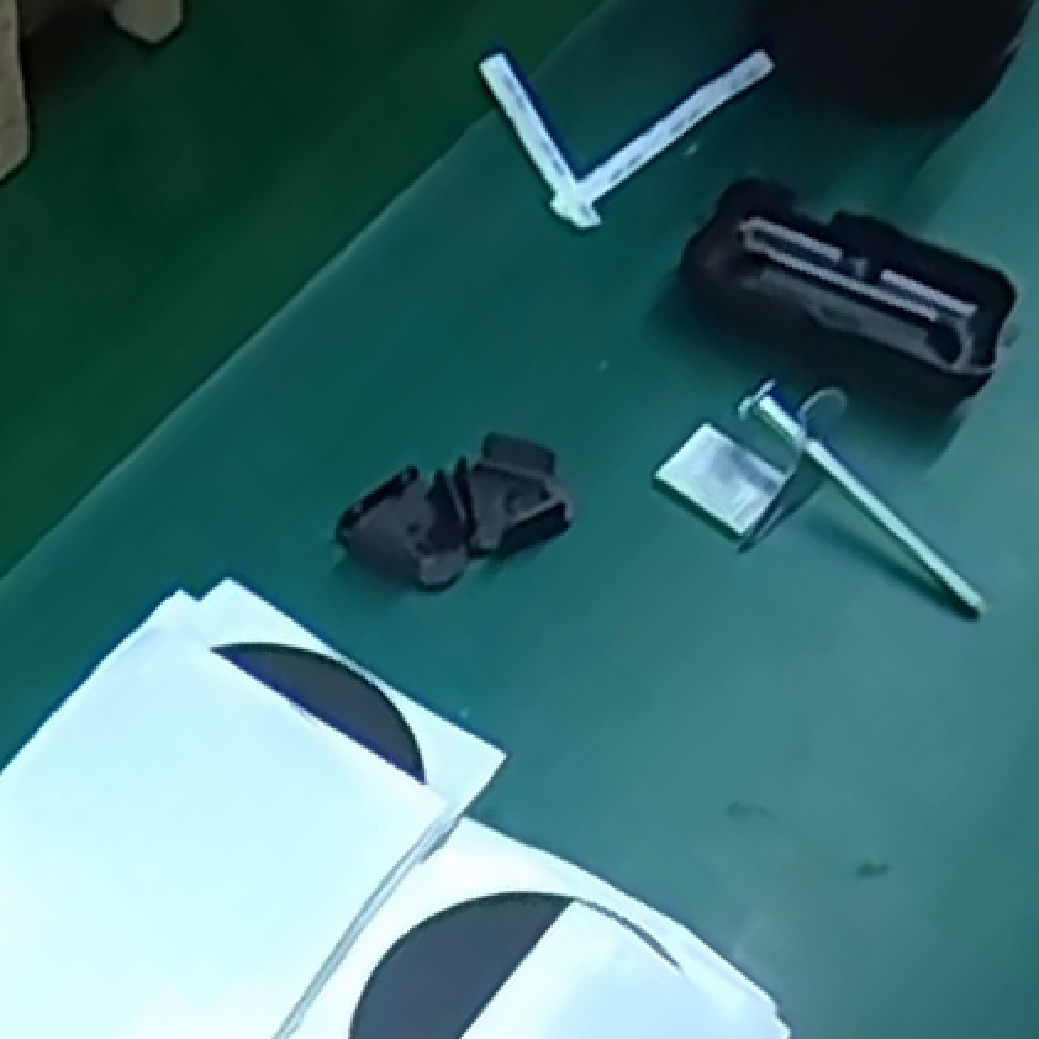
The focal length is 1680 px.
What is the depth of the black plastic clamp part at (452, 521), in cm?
53.1
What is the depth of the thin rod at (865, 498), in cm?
53.2
